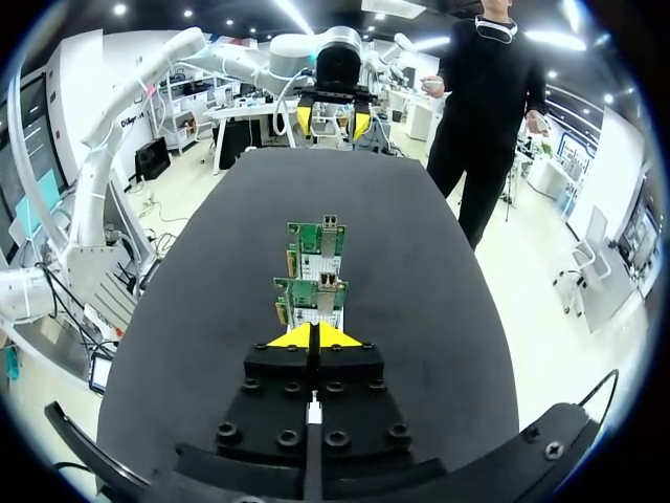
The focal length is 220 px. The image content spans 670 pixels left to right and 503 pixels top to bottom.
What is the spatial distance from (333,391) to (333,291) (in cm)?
11.7

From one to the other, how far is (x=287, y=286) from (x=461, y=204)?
3.765ft

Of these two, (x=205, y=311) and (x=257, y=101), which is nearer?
(x=205, y=311)

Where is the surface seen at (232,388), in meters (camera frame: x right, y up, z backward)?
(-0.120, -0.190, -0.231)

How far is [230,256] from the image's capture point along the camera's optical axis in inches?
15.86

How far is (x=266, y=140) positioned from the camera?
2.82m

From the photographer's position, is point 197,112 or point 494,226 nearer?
point 494,226

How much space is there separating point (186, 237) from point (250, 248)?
174 mm

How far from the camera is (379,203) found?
0.53m

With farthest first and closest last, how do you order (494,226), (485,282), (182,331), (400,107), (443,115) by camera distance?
(400,107) > (494,226) > (443,115) > (485,282) > (182,331)

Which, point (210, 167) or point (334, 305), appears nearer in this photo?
point (334, 305)

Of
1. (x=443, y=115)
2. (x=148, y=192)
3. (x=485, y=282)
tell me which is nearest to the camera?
(x=485, y=282)

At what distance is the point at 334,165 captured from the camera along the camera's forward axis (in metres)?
0.68

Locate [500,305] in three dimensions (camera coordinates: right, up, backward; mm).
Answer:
(1230, -420, -1124)

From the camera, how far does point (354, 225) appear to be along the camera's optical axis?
0.47 m

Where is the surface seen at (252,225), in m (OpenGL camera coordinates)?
(-0.153, 0.041, -0.465)

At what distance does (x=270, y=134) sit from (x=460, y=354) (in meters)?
3.29

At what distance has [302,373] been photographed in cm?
7.1

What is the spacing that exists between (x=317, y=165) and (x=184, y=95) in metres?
4.03

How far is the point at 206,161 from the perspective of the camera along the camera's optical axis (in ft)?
8.73

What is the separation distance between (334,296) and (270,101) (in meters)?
2.41

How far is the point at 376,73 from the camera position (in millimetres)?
1911

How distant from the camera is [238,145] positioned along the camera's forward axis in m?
2.32
